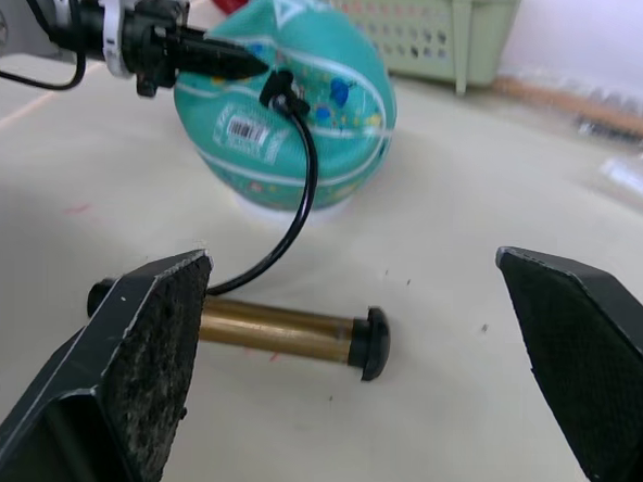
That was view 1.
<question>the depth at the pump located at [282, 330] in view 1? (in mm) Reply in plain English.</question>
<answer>That's 260 millimeters.</answer>
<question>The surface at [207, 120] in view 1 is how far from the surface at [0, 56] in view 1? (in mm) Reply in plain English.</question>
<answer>~156 millimeters</answer>
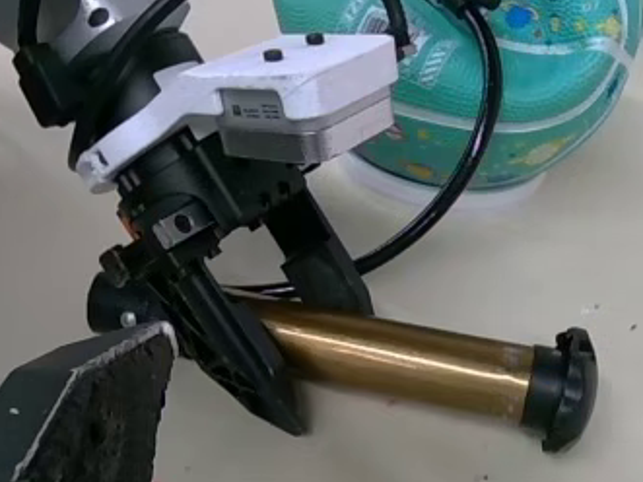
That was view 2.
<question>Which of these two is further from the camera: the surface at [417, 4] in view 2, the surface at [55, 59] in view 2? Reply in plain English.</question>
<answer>The surface at [417, 4] in view 2 lies farther out.</answer>
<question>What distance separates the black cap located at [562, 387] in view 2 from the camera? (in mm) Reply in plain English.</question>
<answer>About 250 millimeters.</answer>
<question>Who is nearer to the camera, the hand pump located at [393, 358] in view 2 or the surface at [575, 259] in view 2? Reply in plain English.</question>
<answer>That would be the hand pump located at [393, 358] in view 2.</answer>
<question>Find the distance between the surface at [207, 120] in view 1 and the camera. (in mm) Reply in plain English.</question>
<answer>312 millimeters.</answer>
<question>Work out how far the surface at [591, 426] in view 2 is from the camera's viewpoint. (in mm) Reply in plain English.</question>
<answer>Roughly 274 millimeters.</answer>
